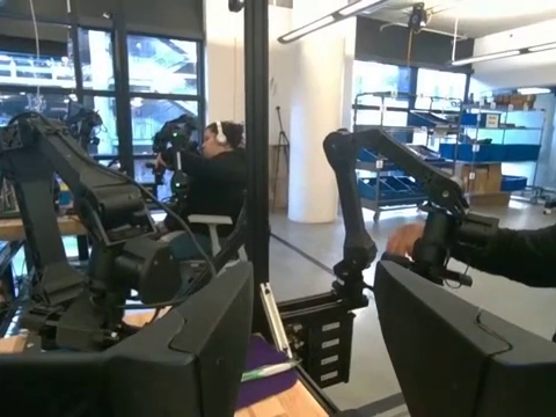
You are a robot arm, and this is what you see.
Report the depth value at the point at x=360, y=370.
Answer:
2.05 m
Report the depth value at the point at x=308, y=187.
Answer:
4.97 m
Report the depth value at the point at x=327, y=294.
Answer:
0.90 m
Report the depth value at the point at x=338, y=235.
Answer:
4.48 m
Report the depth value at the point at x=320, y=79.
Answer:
4.70 m
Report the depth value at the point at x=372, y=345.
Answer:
2.29 m
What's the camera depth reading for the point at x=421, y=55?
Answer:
5.38 m
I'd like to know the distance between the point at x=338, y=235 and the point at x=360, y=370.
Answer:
2.51 m
